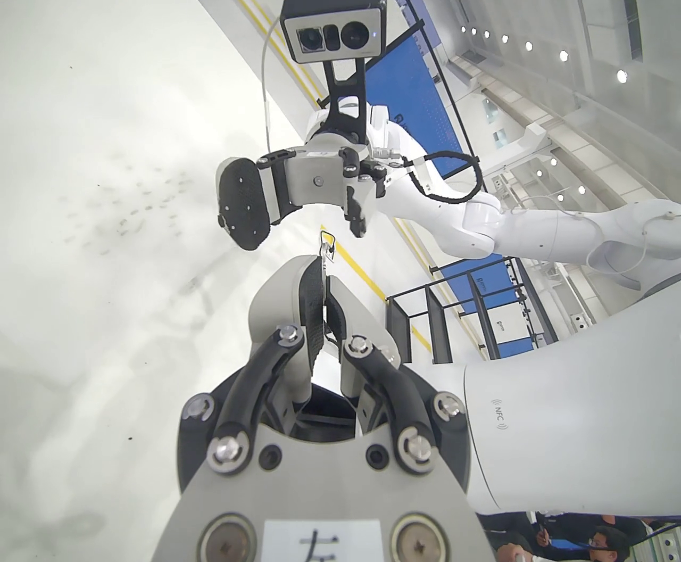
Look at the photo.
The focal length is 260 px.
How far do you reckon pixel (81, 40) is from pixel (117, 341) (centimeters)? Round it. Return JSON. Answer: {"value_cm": 30}
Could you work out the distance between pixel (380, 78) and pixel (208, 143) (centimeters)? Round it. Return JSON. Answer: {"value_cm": 273}
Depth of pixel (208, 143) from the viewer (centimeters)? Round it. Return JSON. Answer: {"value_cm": 32}
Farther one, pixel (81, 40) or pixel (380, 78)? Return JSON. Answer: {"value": "pixel (380, 78)"}
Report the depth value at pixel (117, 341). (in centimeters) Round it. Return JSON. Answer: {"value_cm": 19}
